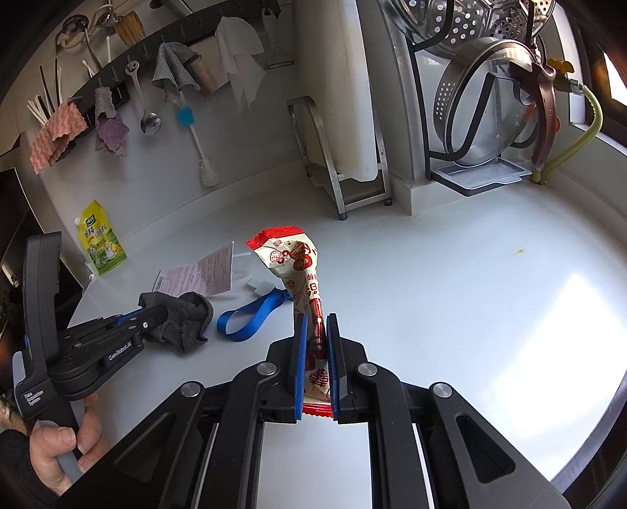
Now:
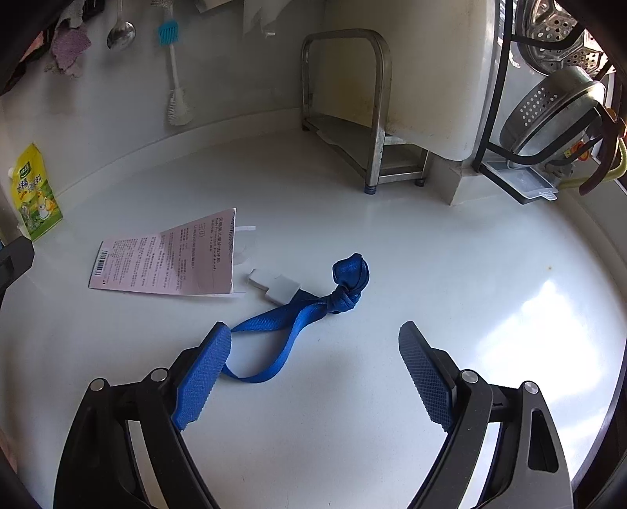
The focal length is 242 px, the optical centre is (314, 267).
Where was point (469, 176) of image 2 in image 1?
[420, 186]
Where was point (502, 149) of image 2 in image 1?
[440, 153]
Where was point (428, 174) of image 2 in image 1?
[393, 194]
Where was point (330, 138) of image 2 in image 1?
[319, 181]
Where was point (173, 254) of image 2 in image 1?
[204, 273]
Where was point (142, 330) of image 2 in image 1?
hidden
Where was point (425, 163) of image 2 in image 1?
[385, 186]
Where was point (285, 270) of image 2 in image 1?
[270, 278]
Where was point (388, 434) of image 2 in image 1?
hidden
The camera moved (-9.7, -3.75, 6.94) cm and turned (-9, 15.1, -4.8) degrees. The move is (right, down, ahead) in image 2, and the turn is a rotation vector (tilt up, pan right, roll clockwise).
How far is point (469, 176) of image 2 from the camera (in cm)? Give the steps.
Match in image 1: (420, 186)
Lens distortion: too large to triangulate
Depth ≈ 20.8 cm
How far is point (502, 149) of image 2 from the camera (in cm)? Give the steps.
Match in image 1: (440, 153)
Lens distortion: too large to triangulate
Depth ≈ 16.9 cm
